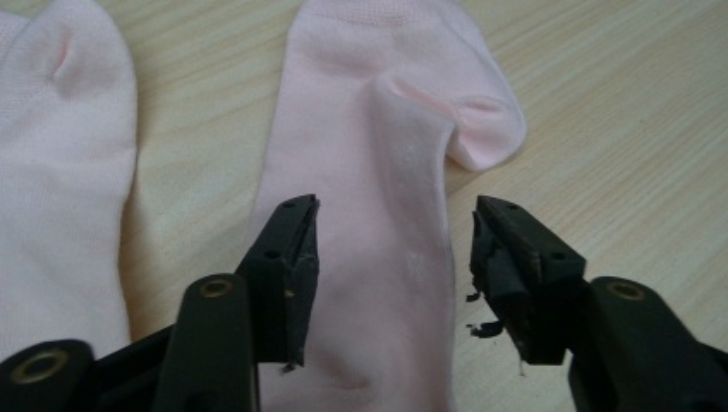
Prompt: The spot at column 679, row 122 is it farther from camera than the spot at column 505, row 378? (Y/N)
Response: Y.

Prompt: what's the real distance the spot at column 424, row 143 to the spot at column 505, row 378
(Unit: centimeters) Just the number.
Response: 8.1

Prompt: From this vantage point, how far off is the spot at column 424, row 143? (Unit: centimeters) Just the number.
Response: 10.5

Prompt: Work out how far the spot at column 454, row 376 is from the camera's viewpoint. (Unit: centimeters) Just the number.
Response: 11.5

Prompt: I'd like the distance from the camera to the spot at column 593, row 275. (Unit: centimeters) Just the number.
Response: 13.4

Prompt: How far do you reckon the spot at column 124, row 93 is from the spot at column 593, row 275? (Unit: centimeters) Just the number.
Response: 17.6

